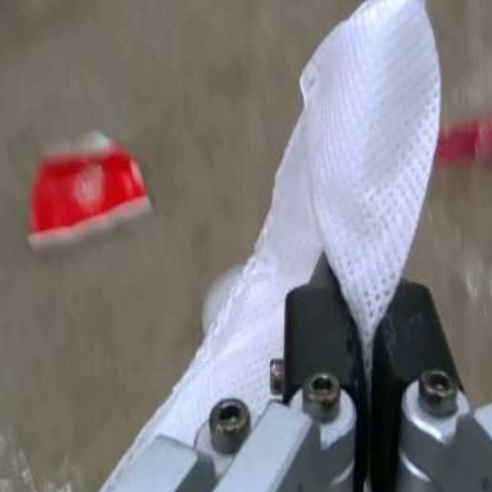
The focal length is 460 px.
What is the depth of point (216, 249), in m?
0.638
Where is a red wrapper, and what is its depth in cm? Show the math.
Pixel: (88, 186)
Edges: (31, 206), (137, 168)
Span in pixels = √((137 - 31)² + (206 - 168)²) = 113 px
True span ≈ 15.8 cm
Depth = focal length · true span / span in pixels = 460 · 15.8 / 113 = 64.3 cm
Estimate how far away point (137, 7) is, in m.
0.847
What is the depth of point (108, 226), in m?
0.660
